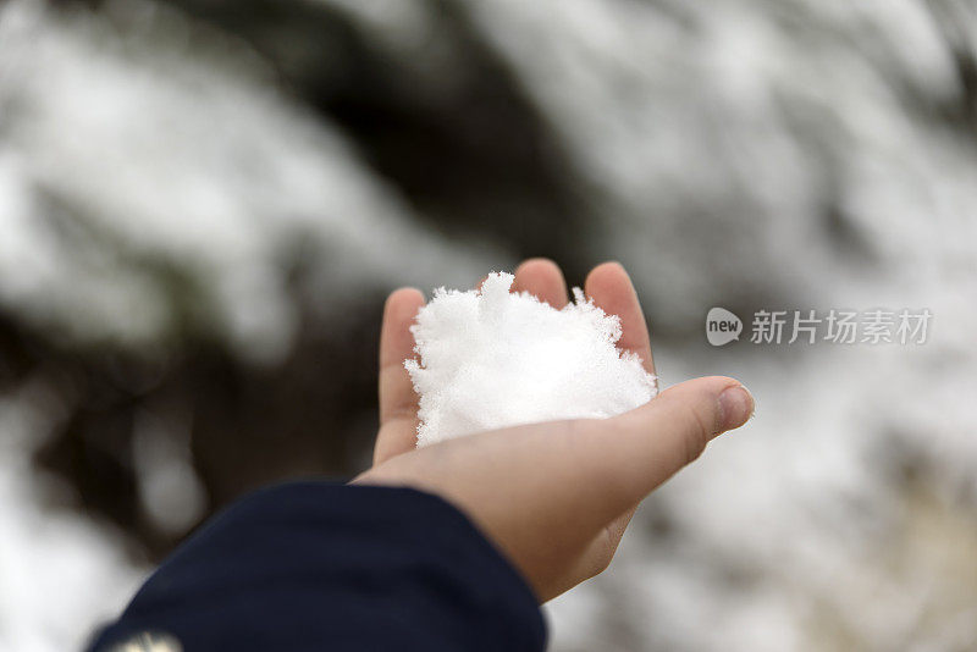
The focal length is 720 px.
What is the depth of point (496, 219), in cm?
33.9
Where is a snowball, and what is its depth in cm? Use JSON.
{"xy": [517, 363], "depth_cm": 23.1}
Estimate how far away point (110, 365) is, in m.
0.32
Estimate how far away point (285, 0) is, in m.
0.33
